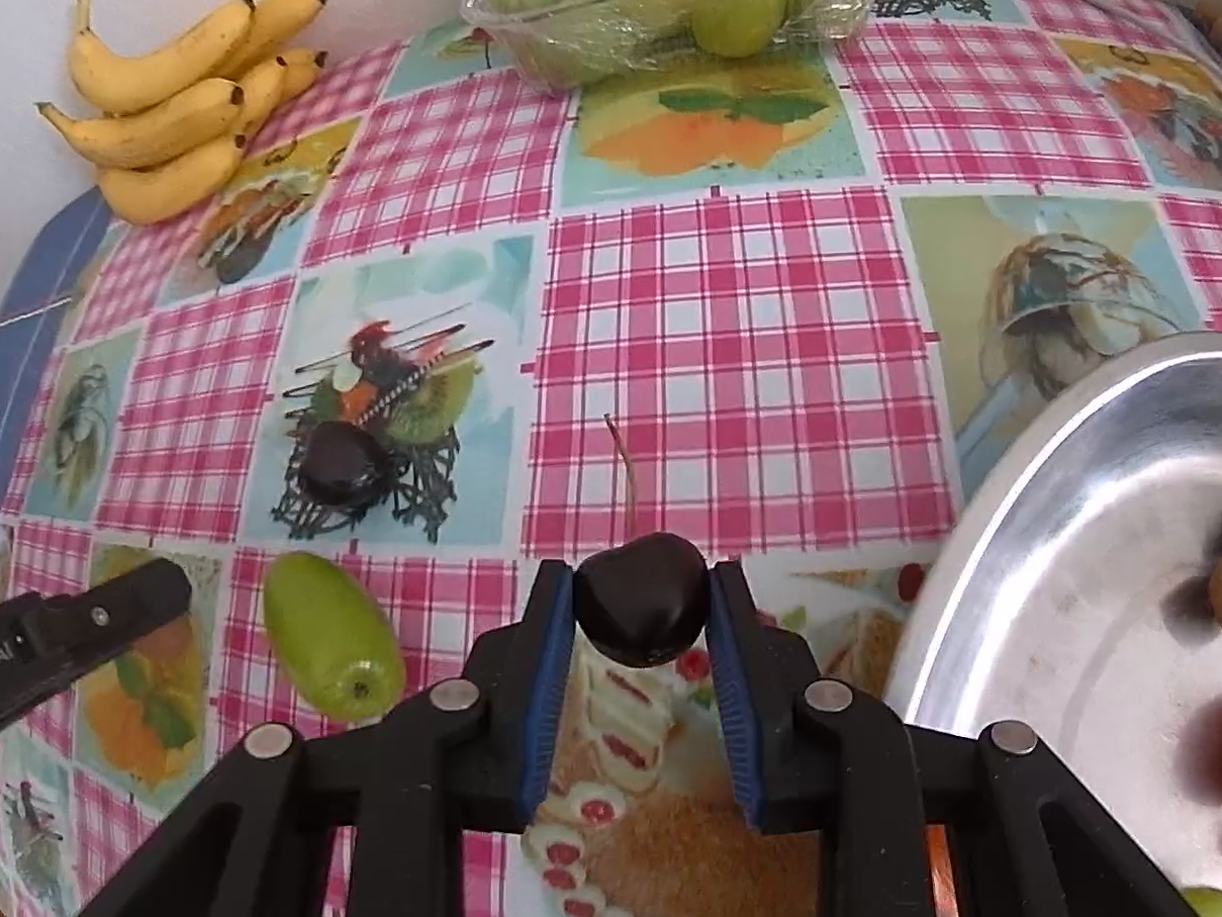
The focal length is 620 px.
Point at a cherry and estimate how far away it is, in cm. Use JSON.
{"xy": [644, 600], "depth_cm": 11.4}
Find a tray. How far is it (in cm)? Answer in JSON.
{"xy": [1075, 502], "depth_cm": 13.7}
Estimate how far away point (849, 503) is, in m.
0.16
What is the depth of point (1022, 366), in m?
0.16
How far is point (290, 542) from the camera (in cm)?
19.6
